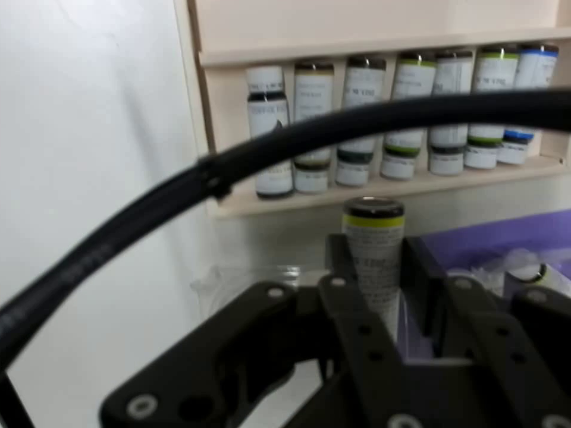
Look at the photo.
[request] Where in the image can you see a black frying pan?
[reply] Not in frame
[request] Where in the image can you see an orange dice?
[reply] Orange dice not found
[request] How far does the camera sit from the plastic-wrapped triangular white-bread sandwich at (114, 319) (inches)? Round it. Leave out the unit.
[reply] No plastic-wrapped triangular white-bread sandwich in view
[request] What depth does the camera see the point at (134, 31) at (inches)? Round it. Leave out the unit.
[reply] 10
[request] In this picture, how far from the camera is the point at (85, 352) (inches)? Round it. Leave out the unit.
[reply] 12
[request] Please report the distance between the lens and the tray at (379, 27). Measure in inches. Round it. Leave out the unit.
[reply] 11
